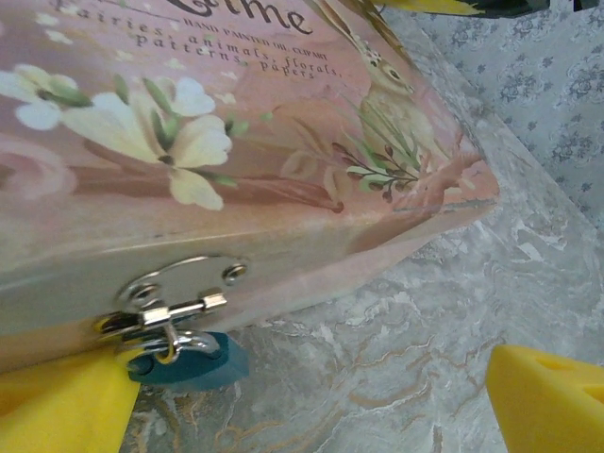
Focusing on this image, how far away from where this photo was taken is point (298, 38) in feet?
0.365

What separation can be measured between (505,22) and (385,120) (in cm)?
56.1

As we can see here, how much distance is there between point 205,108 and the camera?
0.073 metres

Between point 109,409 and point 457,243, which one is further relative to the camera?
point 457,243

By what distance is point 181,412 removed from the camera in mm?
119

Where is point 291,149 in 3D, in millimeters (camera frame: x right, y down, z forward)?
(-3, -17, 80)

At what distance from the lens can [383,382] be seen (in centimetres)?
16.8

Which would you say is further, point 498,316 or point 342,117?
point 498,316

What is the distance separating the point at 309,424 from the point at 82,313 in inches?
4.18

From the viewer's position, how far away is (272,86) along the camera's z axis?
90mm

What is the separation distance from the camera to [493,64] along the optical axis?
0.555m

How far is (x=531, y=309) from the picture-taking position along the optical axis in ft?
0.915

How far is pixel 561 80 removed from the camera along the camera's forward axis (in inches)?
20.09

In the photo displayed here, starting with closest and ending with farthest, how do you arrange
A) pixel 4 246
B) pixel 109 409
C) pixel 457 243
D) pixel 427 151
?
pixel 4 246
pixel 109 409
pixel 427 151
pixel 457 243

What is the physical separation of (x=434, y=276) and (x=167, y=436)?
17.5cm

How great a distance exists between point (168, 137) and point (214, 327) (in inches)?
2.73

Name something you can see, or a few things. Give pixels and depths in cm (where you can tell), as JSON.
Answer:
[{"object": "padlock", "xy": [186, 359]}, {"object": "silver hasp", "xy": [171, 302], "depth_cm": 7.1}, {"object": "pink illustrated box", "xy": [237, 152], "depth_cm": 7.1}]

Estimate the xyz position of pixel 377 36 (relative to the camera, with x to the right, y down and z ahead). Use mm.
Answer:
(28, -77, 148)
